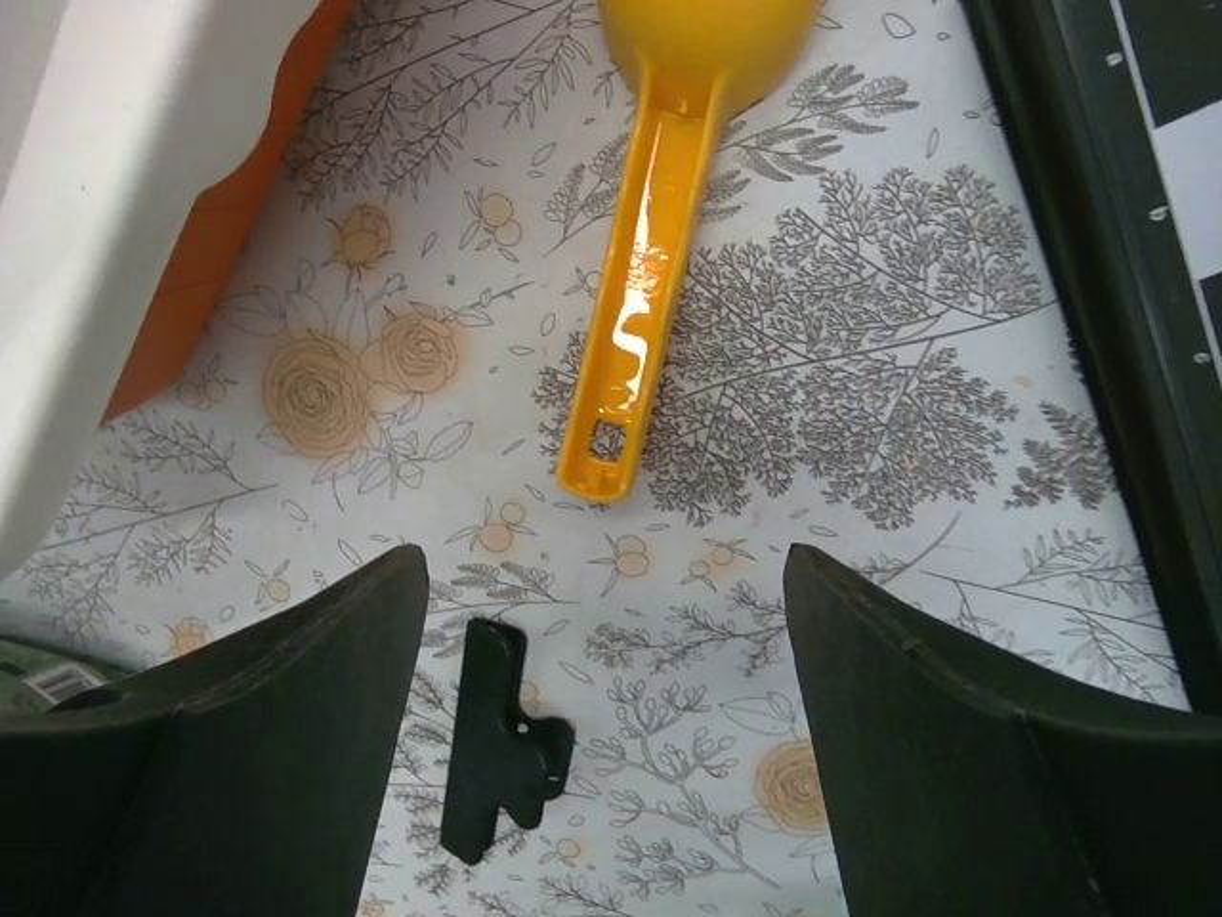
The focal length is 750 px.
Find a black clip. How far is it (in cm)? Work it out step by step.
Position in the image: (510, 759)
Opposite edges: (452, 738), (570, 754)
Size in the image = √((570 - 452)² + (754 - 738)²) = 119 px
Physical size ≈ 4.5 cm
Distance from the camera = focal length × physical size / size in the image = 750 × 4.5 / 119 = 28.4 cm
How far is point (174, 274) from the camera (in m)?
0.21
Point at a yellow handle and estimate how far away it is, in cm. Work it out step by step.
Position in the image: (676, 134)
Opposite edges: (594, 501), (684, 98)
Size in the image = √((684 - 594)² + (501 - 98)²) = 413 px
Physical size ≈ 11.1 cm
Distance from the camera = focal length × physical size / size in the image = 750 × 11.1 / 413 = 20.2 cm
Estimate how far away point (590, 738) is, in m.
0.28
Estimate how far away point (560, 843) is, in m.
0.29
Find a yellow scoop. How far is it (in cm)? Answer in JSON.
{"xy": [697, 62], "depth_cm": 18.3}
